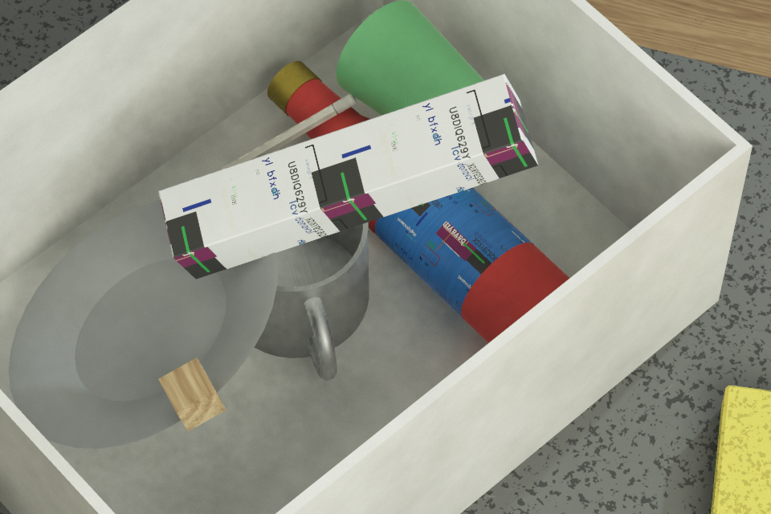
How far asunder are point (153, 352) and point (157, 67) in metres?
0.175

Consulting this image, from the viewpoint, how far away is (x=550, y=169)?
1609mm

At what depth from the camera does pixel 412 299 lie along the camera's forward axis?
156.3 cm

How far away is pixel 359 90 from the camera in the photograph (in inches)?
61.38

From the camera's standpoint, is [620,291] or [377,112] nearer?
[620,291]

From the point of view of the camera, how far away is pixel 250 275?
1458 mm

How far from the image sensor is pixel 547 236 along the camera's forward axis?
62.41 inches

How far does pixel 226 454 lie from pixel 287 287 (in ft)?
0.357

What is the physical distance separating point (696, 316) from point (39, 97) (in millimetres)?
409

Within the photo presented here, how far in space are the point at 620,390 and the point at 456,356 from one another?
0.322 ft

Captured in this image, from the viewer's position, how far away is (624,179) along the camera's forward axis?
1552 mm

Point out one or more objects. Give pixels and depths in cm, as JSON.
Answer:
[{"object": "plate", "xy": [129, 332], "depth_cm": 148.4}, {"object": "box", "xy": [348, 177], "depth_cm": 141.8}]

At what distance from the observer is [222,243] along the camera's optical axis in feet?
4.689

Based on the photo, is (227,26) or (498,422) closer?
(498,422)

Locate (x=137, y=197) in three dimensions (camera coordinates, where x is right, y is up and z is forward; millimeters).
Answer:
(-151, 36, 1600)

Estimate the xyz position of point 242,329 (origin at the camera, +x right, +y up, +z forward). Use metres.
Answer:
(-0.078, -0.040, 1.435)

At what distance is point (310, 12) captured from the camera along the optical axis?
1.612 meters
